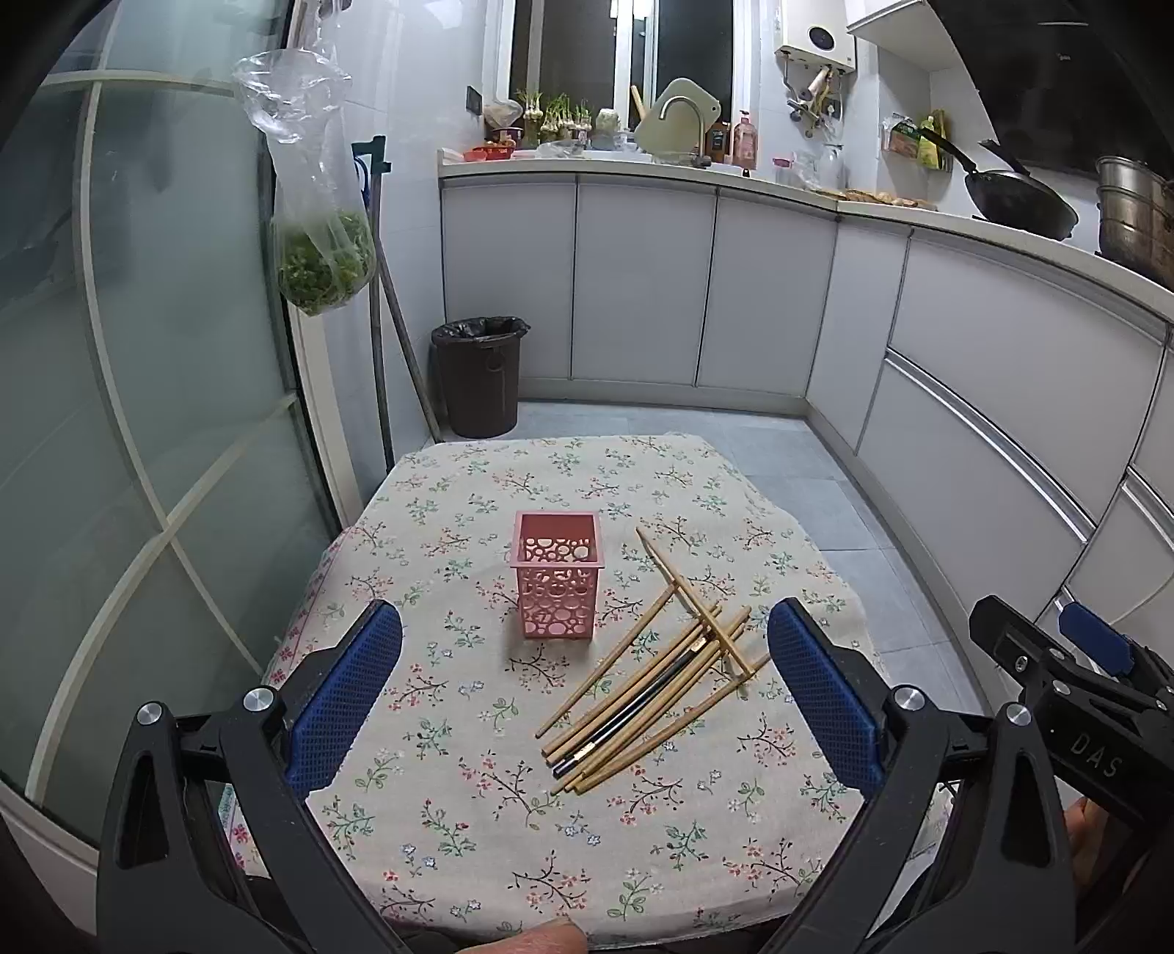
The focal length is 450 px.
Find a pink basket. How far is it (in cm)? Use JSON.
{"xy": [556, 597], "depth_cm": 39.3}
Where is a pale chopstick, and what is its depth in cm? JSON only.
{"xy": [617, 650], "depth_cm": 41.1}
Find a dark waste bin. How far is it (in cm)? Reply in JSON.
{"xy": [475, 349], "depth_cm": 112.9}
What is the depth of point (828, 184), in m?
1.34
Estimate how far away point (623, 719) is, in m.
0.35
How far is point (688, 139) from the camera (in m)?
1.31
